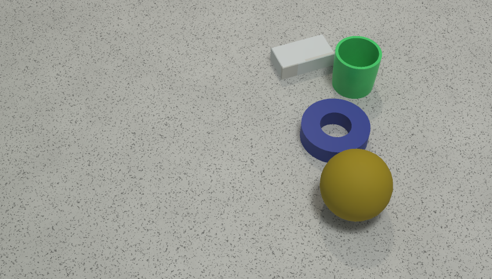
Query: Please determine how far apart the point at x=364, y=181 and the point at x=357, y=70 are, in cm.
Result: 15.0 cm
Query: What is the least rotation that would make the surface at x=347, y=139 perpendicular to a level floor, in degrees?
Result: 90°
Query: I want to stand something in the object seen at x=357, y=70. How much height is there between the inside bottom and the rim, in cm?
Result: 4.1 cm
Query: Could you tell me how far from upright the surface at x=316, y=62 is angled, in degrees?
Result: 1°
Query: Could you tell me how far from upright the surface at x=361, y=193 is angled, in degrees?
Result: 41°
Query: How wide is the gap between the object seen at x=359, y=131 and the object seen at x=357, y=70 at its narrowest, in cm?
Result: 2.0 cm
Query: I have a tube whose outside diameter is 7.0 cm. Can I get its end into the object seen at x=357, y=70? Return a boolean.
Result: false
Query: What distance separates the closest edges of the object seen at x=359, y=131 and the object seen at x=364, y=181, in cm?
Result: 1.8 cm
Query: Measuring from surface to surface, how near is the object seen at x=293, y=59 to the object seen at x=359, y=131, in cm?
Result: 5.6 cm
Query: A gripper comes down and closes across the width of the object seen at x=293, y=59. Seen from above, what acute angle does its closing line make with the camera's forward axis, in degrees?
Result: 21°
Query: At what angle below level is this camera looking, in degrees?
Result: 52°
